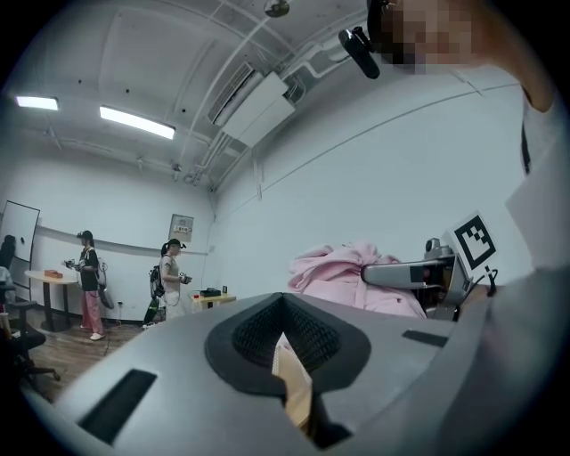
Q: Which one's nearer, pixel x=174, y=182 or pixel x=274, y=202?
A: pixel x=274, y=202
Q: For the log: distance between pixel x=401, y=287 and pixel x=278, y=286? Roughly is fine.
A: 4 feet
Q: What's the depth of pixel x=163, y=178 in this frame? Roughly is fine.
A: 7 feet
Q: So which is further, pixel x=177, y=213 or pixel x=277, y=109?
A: pixel x=177, y=213
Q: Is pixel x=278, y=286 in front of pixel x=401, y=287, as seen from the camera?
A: no
